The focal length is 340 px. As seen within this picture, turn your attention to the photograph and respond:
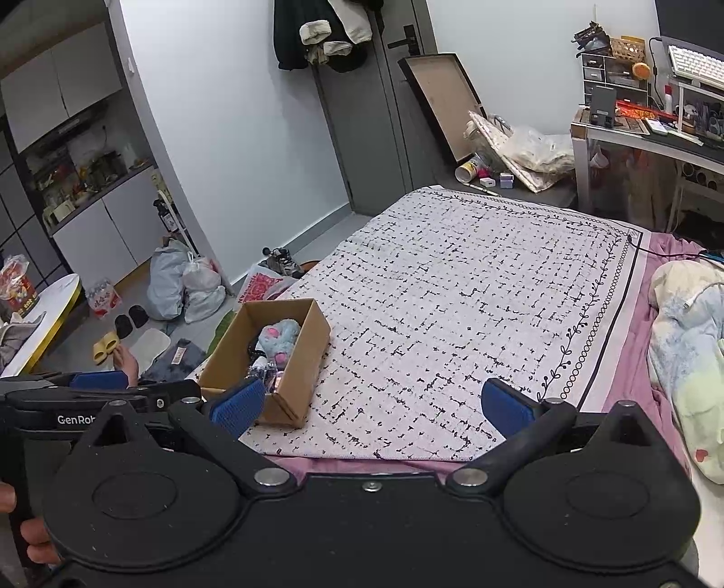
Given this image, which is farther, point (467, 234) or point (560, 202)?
point (560, 202)

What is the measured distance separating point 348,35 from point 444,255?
1.11 metres

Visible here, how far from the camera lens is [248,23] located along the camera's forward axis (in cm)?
112.7

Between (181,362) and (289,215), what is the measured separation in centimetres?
94.0

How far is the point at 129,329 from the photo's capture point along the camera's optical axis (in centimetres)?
163.0

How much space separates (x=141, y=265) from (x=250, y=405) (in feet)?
8.95

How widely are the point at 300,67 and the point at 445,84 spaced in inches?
32.73

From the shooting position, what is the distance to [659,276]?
0.42 meters

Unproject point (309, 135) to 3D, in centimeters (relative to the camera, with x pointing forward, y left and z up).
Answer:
(167.1, 34.1, 88.4)

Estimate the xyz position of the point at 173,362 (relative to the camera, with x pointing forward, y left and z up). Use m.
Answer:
(1.322, 0.899, -0.295)

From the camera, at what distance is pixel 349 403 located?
1.580 ft

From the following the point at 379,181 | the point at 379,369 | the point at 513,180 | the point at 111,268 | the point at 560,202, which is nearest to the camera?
the point at 379,369

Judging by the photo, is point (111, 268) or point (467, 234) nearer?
point (467, 234)

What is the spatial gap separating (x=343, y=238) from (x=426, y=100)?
3.324 ft

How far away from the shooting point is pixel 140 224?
2076 mm

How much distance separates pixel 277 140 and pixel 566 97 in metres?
1.34

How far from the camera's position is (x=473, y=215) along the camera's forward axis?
806 millimetres

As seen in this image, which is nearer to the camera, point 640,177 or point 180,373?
point 640,177

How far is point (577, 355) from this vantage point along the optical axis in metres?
0.42

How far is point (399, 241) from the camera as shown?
0.79m

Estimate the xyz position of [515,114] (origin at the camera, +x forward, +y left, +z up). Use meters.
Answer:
(1.070, -0.546, 0.701)

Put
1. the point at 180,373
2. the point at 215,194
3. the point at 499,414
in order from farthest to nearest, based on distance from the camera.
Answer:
the point at 215,194 → the point at 180,373 → the point at 499,414

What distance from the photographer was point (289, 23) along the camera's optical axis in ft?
3.64
